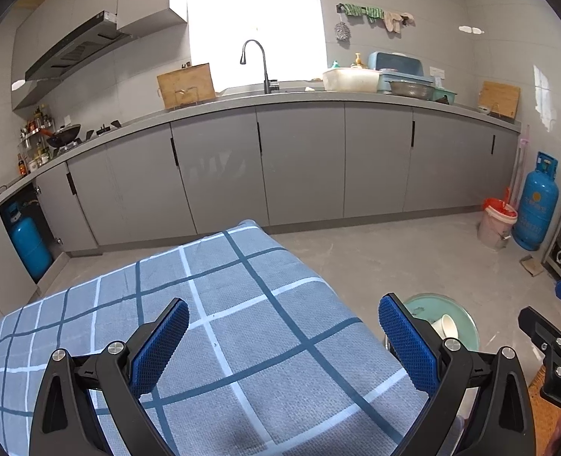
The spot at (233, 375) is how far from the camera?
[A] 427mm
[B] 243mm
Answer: [B] 243mm
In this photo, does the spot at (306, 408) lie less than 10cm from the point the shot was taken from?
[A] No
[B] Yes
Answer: [A] No
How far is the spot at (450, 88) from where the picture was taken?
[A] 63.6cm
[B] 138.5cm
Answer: [B] 138.5cm
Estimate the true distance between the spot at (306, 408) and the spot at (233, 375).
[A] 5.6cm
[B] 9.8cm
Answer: [B] 9.8cm
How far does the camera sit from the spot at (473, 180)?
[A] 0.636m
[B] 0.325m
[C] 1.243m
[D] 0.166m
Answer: [C] 1.243m
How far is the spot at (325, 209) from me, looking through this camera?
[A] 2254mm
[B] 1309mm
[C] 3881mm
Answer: [B] 1309mm
